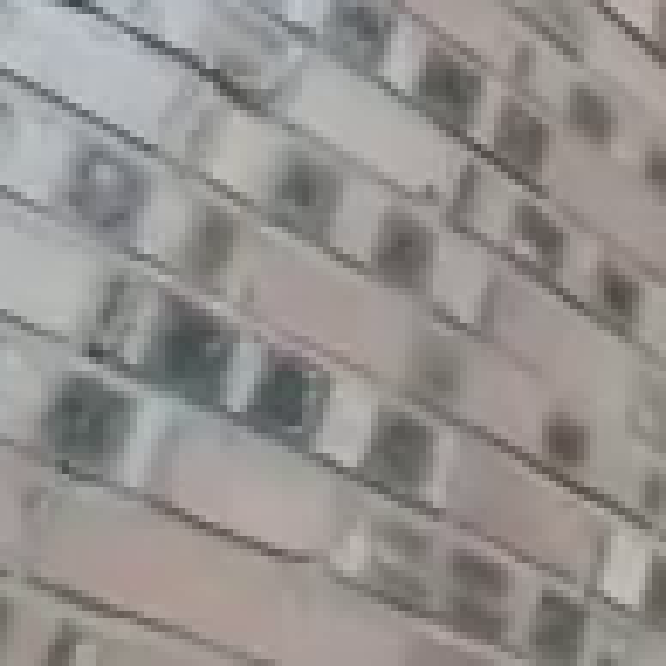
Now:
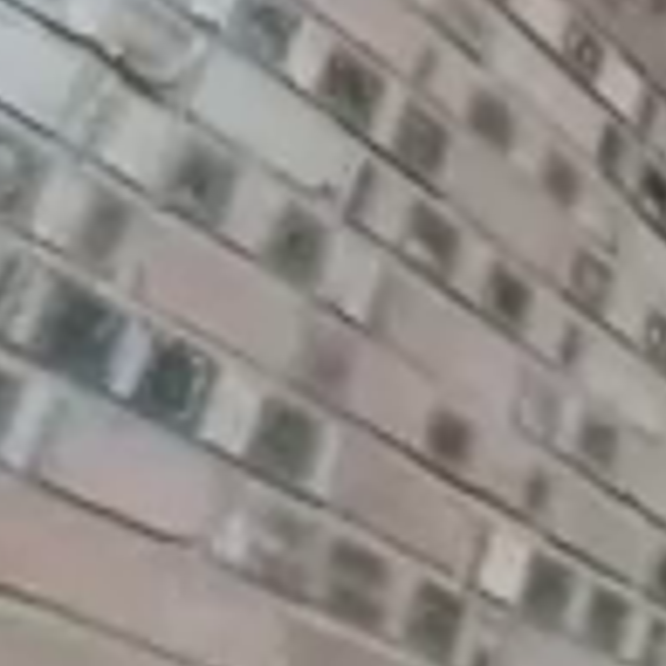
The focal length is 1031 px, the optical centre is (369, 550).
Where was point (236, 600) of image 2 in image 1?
[357, 616]
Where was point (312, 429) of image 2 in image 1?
[426, 438]
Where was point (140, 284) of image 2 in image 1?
[250, 298]
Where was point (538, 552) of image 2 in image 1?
[658, 555]
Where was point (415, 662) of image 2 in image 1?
out of view
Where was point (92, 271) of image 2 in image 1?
[201, 287]
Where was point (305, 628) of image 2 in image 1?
[427, 641]
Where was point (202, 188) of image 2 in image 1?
[307, 198]
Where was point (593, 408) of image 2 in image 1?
out of view
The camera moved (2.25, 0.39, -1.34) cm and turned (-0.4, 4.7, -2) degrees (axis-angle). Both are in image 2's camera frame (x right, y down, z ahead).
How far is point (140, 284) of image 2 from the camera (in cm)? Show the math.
Same point in image 1: (250, 298)
Lens distortion: too large to triangulate
Depth: about 58.4 cm
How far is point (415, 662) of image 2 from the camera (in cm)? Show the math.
Same point in image 1: out of view, so can't triangulate
Depth: about 70.4 cm
